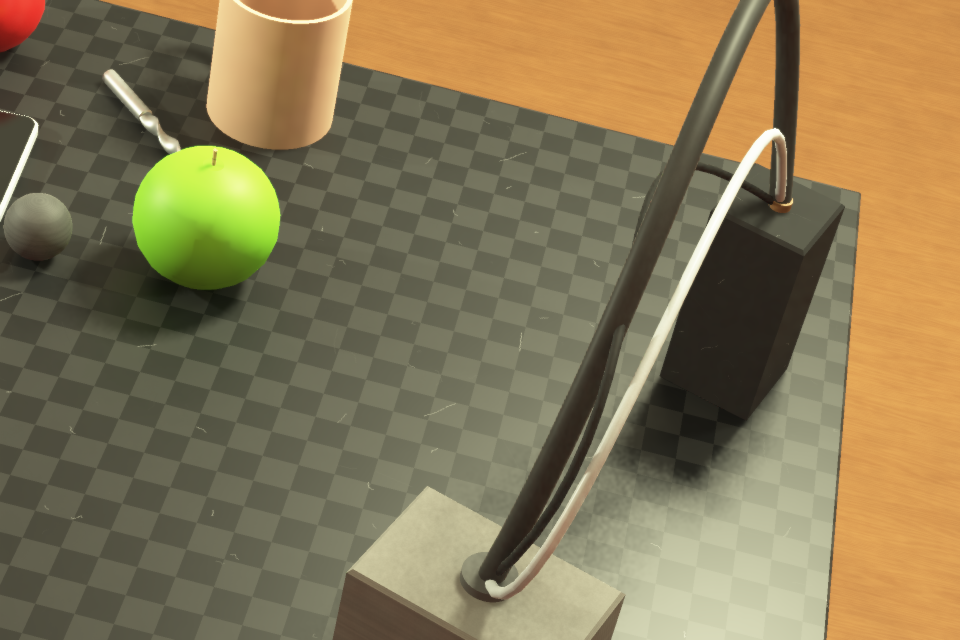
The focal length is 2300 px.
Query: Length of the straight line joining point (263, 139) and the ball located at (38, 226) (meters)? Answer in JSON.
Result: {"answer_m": 0.19}
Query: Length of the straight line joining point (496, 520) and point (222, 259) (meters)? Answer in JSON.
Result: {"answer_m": 0.21}
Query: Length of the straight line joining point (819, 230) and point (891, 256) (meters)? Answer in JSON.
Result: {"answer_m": 1.34}
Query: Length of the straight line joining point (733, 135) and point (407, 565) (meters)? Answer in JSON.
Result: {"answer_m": 1.69}
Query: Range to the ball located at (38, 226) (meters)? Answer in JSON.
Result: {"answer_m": 1.28}
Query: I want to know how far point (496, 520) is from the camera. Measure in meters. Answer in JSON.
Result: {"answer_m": 1.21}
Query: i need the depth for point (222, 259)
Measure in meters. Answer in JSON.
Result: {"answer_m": 1.27}
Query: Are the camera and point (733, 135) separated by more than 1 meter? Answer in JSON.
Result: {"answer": true}
